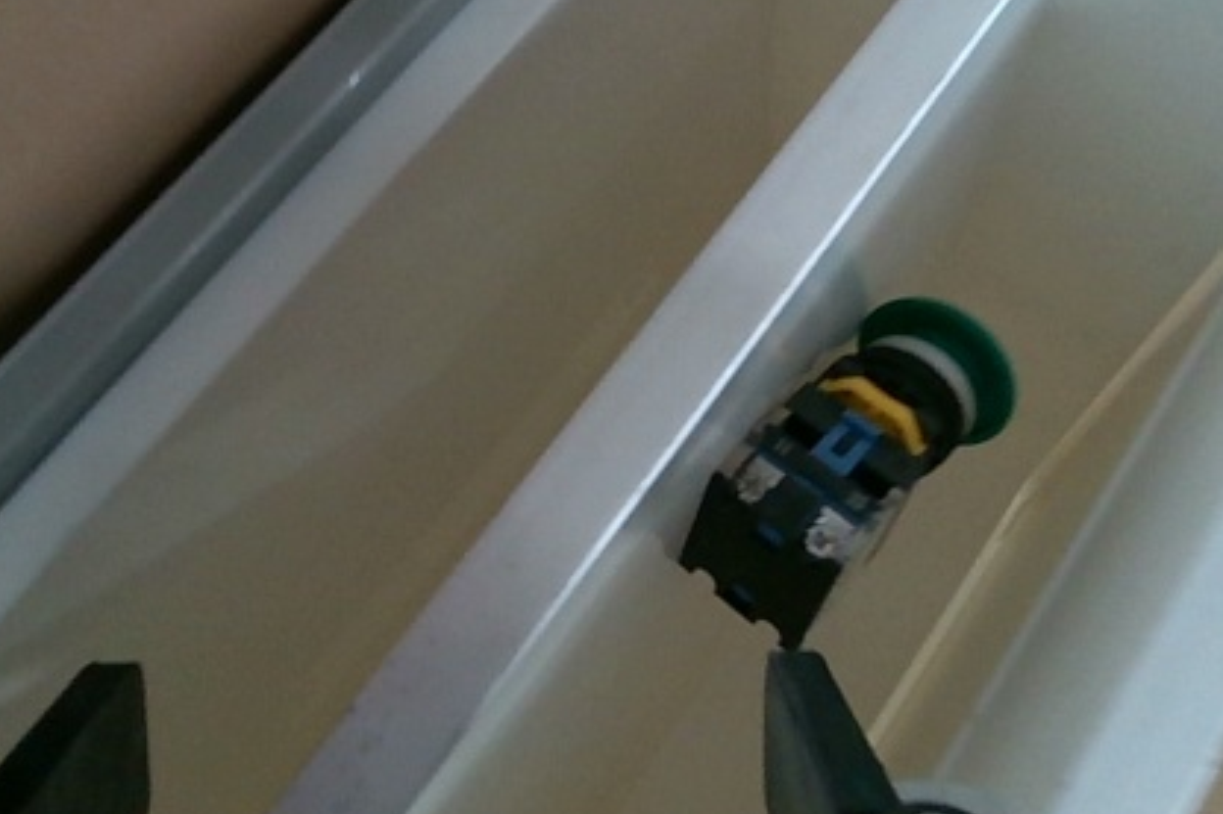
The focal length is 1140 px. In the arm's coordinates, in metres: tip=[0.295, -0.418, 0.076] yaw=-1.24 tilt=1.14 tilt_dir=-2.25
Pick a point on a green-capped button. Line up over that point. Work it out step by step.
Green-capped button: pixel (865, 459)
Where the gripper would land: (461, 690)
Error right in the picture: about 0.079 m
Error up in the picture: about -0.017 m, ignoring height (the point only appears above the landing spot because of the viewpoint)
Picture right, in the arm's axes = (cos(yaw), sin(yaw)) = (cos(-1.24), sin(-1.24)) = (0.325, -0.946)
Picture up, in the arm's axes = (-sin(yaw), cos(yaw)) = (0.946, 0.325)
Move = error right * picture right + error up * picture up = 0.079 * (0.325, -0.946) + (-0.017) * (0.946, 0.325) = (0.010, -0.080) m
Goal = tip + move = (0.295, -0.418) + (0.010, -0.080) = (0.305, -0.498) m
Length of the move = sqrt(0.010^2 + (-0.080)^2) = 0.081 m
Lined up before the move (within 0.02 m)? 0.081 >= 0.02, so no
